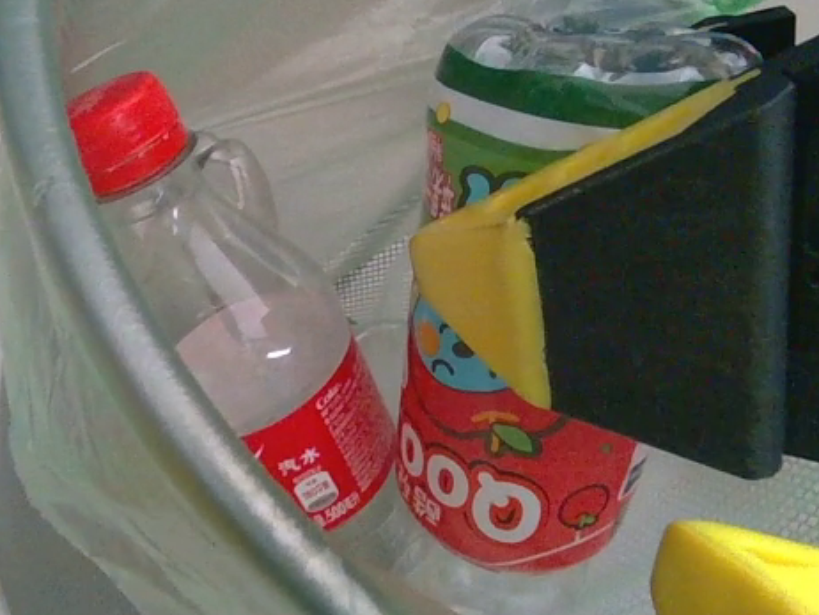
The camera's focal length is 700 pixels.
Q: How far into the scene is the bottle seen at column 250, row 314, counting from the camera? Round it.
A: 18 centimetres
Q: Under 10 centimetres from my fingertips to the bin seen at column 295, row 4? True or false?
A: false
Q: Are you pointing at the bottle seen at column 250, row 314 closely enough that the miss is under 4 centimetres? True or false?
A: true
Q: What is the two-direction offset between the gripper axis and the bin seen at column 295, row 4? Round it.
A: left 1 centimetre and up 6 centimetres
